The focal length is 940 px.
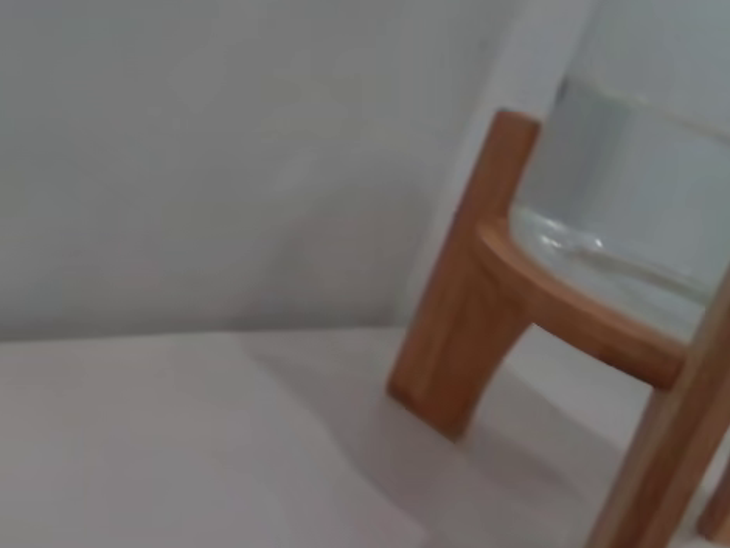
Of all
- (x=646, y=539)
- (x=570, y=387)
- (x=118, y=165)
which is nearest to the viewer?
(x=646, y=539)

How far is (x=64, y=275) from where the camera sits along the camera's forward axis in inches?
14.86

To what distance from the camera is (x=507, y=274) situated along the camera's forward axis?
315 mm

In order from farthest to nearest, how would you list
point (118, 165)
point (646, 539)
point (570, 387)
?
point (570, 387) → point (118, 165) → point (646, 539)

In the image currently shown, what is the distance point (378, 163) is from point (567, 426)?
0.530ft

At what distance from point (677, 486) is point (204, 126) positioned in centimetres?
23.0

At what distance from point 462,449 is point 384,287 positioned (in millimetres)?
127

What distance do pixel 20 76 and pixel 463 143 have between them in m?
0.242

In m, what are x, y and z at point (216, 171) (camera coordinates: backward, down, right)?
(-0.402, -0.044, -0.063)

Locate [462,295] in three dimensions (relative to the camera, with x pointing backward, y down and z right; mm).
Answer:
(-400, 9, 41)

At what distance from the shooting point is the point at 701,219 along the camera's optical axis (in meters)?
0.299

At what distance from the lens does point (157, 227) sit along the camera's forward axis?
0.396m

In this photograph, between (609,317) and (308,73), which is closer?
(609,317)

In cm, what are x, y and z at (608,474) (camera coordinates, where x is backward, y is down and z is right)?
(-43.7, 9.2, 11.2)

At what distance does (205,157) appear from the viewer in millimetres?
395

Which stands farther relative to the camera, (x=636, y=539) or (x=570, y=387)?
(x=570, y=387)

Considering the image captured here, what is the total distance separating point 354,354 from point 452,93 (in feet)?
0.457

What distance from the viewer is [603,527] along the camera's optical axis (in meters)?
0.295

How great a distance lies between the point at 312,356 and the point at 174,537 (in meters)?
0.168

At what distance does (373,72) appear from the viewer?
434mm

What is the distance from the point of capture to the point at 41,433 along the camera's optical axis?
315 millimetres

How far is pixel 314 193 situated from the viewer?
44.6 centimetres
